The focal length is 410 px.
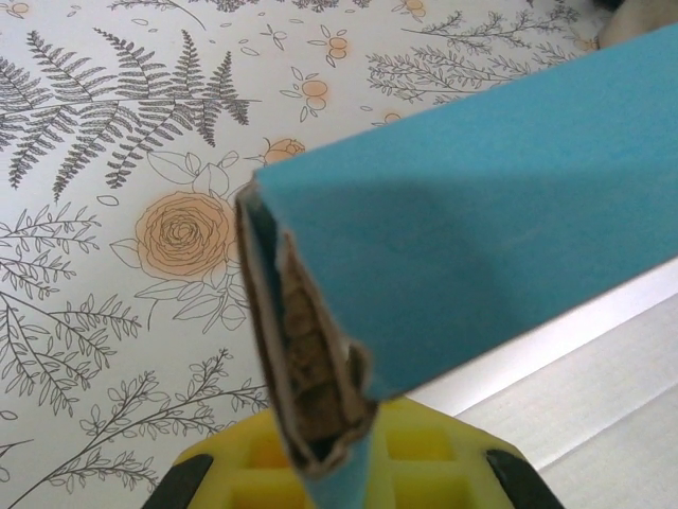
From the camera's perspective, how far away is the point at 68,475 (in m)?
0.13

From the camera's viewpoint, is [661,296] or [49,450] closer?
[49,450]

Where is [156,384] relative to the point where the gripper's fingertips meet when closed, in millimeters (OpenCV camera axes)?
(-67, 11, 50)

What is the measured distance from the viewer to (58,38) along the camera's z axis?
0.671 ft

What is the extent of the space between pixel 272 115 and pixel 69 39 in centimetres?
11.1

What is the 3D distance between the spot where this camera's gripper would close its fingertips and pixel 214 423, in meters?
0.07

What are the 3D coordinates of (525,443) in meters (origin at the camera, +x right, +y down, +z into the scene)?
(0.068, 0.070, 0.151)

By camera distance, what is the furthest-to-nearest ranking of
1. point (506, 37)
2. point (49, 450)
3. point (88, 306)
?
point (506, 37) > point (88, 306) > point (49, 450)

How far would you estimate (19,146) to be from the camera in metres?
0.18

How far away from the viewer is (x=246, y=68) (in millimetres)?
210

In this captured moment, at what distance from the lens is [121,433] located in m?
0.14

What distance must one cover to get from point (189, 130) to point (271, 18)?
3.51 inches

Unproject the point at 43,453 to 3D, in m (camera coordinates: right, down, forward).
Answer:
(-0.096, 0.064, 0.132)

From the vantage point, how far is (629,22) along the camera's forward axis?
226 millimetres

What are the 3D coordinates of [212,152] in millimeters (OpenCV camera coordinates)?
(-59, -47, 187)

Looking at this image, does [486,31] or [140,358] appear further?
[486,31]

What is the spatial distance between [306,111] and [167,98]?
0.218ft

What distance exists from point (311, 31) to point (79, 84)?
0.12 m

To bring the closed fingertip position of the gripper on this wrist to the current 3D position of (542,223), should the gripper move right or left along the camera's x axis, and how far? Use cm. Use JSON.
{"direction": "right", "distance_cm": 2.6}

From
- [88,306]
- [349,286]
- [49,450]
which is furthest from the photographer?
[88,306]

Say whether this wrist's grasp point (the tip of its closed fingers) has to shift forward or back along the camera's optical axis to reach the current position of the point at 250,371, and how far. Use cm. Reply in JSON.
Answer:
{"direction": "forward", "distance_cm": 5.5}

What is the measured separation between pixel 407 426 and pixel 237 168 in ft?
0.47

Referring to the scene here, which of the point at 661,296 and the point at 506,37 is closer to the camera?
the point at 661,296

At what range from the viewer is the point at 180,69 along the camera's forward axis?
0.20m

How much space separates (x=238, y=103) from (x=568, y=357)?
0.19 m

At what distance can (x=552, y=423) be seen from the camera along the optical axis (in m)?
0.15

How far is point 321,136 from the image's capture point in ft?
0.65
